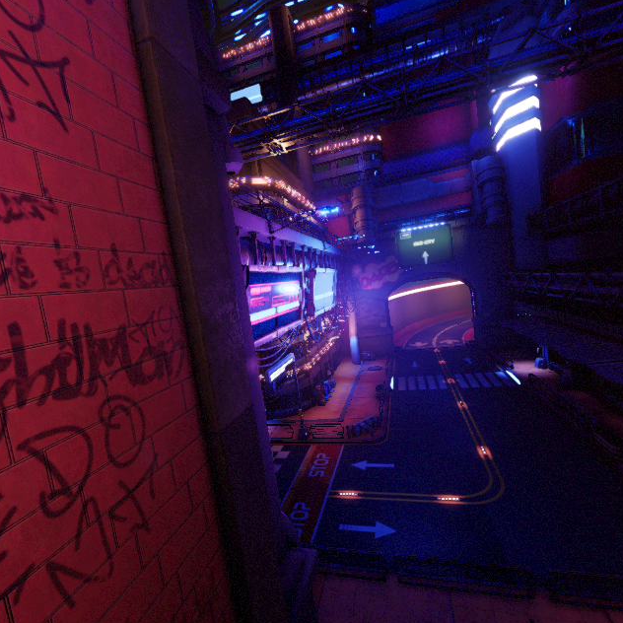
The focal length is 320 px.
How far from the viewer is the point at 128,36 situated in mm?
4731

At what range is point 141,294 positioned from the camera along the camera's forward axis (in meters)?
4.41

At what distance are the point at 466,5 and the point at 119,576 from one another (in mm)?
68178

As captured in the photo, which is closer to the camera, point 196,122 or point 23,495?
point 23,495

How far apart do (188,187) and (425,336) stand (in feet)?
197

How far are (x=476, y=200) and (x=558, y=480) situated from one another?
36.1 metres

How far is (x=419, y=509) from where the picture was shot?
55.9ft

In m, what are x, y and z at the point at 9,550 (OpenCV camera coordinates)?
(-2.60, 2.06, 2.72)

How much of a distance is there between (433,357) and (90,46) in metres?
47.2

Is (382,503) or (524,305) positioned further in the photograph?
(524,305)

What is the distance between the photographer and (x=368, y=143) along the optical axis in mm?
55584

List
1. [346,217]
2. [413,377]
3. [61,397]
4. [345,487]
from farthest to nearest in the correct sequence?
[346,217], [413,377], [345,487], [61,397]

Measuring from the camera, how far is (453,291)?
255 feet

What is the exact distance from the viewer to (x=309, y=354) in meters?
33.0

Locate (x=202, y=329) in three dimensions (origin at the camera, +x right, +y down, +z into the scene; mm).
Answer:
(-1768, 295, 5127)

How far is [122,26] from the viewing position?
4.64 m

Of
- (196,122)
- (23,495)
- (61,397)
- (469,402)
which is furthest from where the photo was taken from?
(469,402)

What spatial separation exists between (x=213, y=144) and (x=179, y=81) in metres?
3.16

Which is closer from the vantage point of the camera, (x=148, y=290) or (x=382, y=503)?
(x=148, y=290)

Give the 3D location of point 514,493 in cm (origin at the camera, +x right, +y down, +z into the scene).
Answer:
(1105, 991, 1717)

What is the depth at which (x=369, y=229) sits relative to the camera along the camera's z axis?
44.0 m

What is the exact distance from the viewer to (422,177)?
4650cm

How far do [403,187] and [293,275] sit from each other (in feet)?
124
